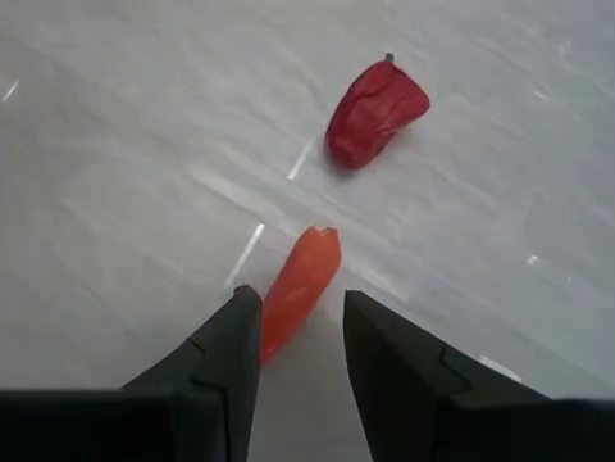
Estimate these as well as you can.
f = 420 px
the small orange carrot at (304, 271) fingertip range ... 1.7 centimeters
